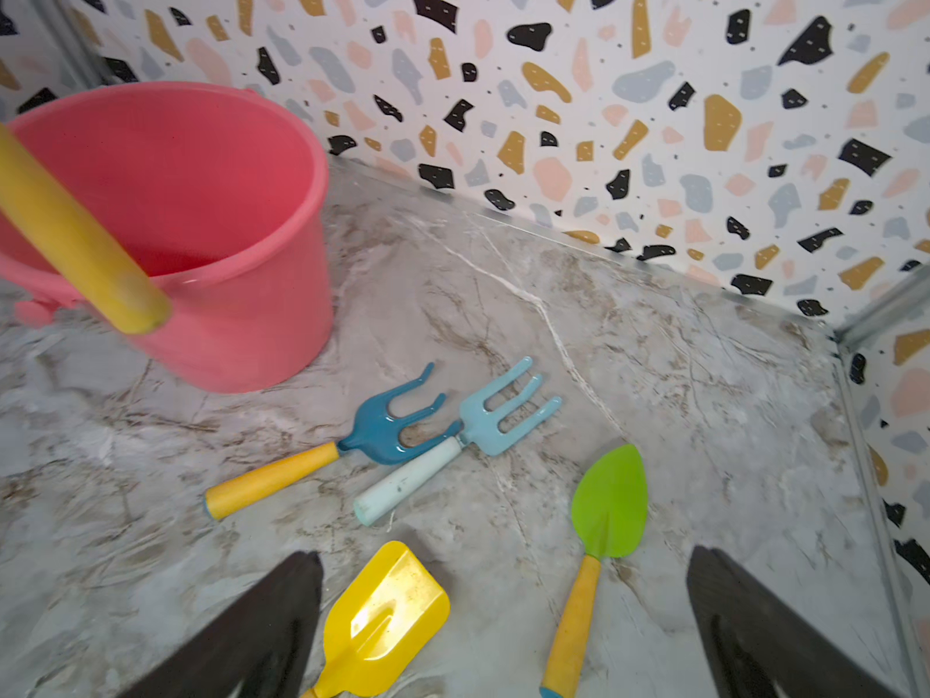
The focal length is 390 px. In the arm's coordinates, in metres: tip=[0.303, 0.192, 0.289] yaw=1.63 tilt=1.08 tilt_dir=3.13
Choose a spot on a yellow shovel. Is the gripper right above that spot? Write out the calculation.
Yellow shovel: at (391, 609)
Where the gripper would land: (461, 620)
Gap right in the picture ≈ -0.056 m
Gap up in the picture ≈ 0.006 m
Picture right, in the arm's axes = (cos(yaw), sin(yaw)) = (cos(1.63), sin(1.63)) = (-0.059, 0.998)
Picture up, in the arm's axes = (-sin(yaw), cos(yaw)) = (-0.998, -0.059)
Move = gap right × picture right + gap up × picture up = -0.056 × (-0.059, 0.998) + 0.006 × (-0.998, -0.059) = (-0.003, -0.056) m
Goal = tip + move = (0.303, 0.192) + (-0.003, -0.056) = (0.300, 0.136) m
Length of the move = √((-0.003)² + (-0.056)²) = 0.056 m
Lined up (within 0.02 m)? 0.056 ≥ 0.02, so no
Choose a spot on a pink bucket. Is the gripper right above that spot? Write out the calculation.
Pink bucket: at (193, 166)
Where the gripper would land: (461, 620)
Gap right in the picture ≈ -0.275 m
Gap up in the picture ≈ 0.313 m
Picture right, in the arm's axes = (cos(yaw), sin(yaw)) = (cos(1.63), sin(1.63)) = (-0.059, 0.998)
Picture up, in the arm's axes = (-sin(yaw), cos(yaw)) = (-0.998, -0.059)
Move = gap right × picture right + gap up × picture up = -0.275 × (-0.059, 0.998) + 0.313 × (-0.998, -0.059) = (-0.296, -0.293) m
Goal = tip + move = (0.303, 0.192) + (-0.296, -0.293) = (0.007, -0.101) m
Length of the move = √((-0.296)² + (-0.293)²) = 0.416 m
Lined up (within 0.02 m)? 0.416 ≥ 0.02, so no
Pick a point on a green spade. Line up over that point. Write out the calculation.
Green spade: at (612, 492)
Where the gripper would land: (461, 620)
Gap right in the picture ≈ 0.138 m
Gap up in the picture ≈ 0.101 m
Picture right, in the arm's axes = (cos(yaw), sin(yaw)) = (cos(1.63), sin(1.63)) = (-0.059, 0.998)
Picture up, in the arm's axes = (-sin(yaw), cos(yaw)) = (-0.998, -0.059)
Move = gap right × picture right + gap up × picture up = 0.138 × (-0.059, 0.998) + 0.101 × (-0.998, -0.059) = (-0.109, 0.132) m
Goal = tip + move = (0.303, 0.192) + (-0.109, 0.132) = (0.194, 0.324) m
Length of the move = √((-0.109)² + 0.132²) = 0.171 m
Already lined up (within 0.02 m)? 0.171 ≥ 0.02, so no
